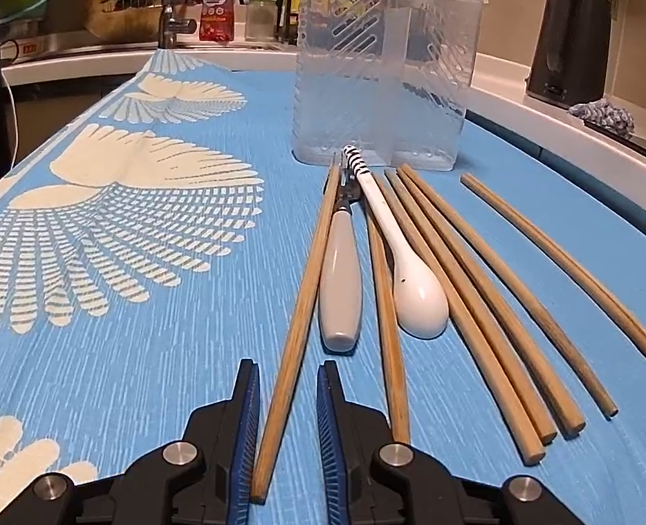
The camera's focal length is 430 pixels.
- Straight-line distance, the knife at 341,266 to the spoon at 409,259? Measure in m. No need to be exact.
- 0.03 m.
- Estimate how far the surface at 45,102 lies from the surface at 577,32 in the physical scene. Measure in m. No need to be exact.
- 0.97 m.
- Work out how far the knife at 341,266 is from the camera's viewpoint. Measure in m. No need to be exact.
- 0.18 m.
- Give me the range from the camera to the spoon at 409,259. Measure in m. No need to be exact.
- 0.18 m.
- Where along the depth axis is the surface at 132,43, counting from the camera? Measure in m. No need to be exact.
- 1.03 m.
